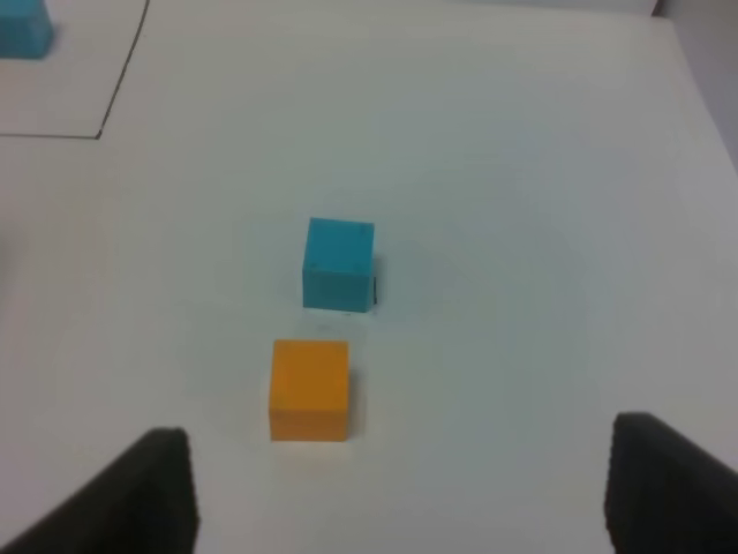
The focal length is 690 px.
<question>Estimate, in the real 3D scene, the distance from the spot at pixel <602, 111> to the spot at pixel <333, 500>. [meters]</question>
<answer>0.396 m</answer>
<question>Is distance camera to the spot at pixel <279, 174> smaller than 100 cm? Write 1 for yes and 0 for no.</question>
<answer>1</answer>
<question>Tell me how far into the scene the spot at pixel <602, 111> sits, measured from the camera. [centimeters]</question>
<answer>57.8 cm</answer>
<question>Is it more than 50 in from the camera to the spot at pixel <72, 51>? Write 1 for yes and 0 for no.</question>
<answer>0</answer>
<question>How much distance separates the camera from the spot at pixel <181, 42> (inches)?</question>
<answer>24.6 in</answer>
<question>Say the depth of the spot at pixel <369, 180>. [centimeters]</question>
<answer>51.6 cm</answer>
